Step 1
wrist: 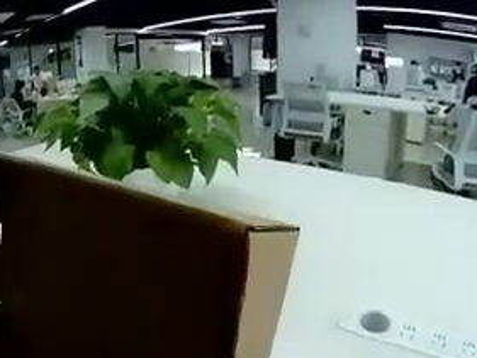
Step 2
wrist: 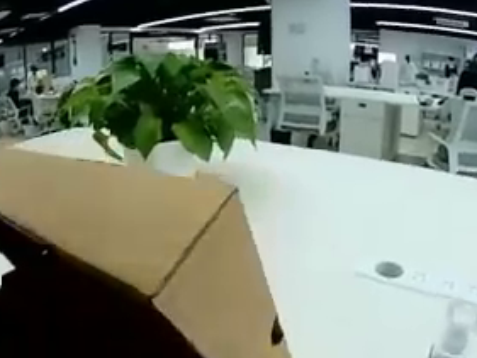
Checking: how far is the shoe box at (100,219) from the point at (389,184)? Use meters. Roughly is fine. 0.8 metres
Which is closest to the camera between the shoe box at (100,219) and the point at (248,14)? the shoe box at (100,219)
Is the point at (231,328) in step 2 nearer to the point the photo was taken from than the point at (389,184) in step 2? yep
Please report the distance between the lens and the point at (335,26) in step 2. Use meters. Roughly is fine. 5.1 metres
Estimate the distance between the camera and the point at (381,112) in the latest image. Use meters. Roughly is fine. 2.9 metres
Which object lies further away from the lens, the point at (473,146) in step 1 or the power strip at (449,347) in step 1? the point at (473,146) in step 1
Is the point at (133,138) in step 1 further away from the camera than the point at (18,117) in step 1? nope
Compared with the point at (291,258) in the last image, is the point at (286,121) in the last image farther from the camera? yep
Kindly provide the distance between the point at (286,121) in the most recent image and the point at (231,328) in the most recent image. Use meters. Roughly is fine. 3.4 metres
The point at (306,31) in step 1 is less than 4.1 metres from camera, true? nope
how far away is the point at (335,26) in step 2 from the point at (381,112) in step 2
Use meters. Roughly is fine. 2.9 metres
